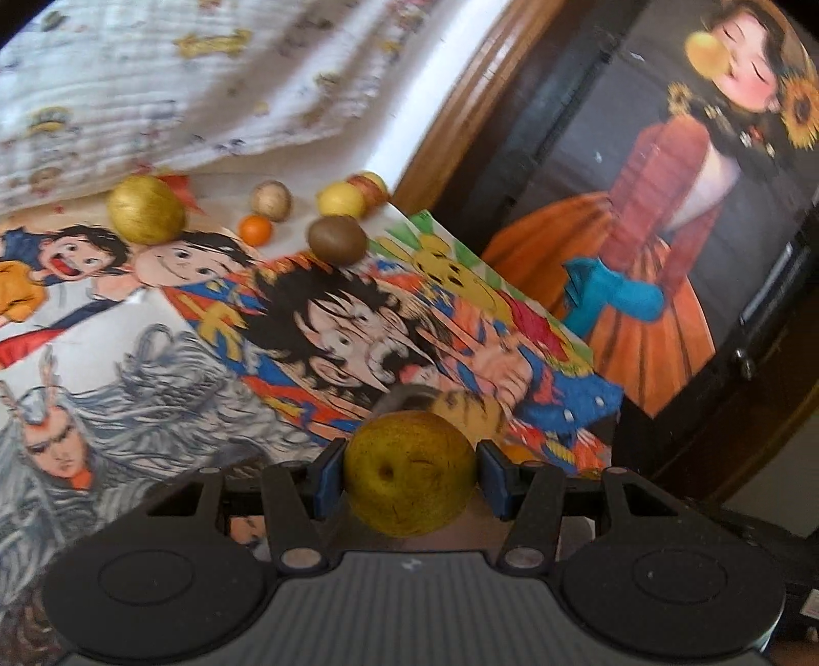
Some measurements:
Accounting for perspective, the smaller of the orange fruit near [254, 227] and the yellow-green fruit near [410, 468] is the orange fruit.
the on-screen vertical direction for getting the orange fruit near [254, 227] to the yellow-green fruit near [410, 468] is down
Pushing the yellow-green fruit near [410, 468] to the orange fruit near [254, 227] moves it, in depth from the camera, farther
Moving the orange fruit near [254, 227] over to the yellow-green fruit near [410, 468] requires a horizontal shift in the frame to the right.
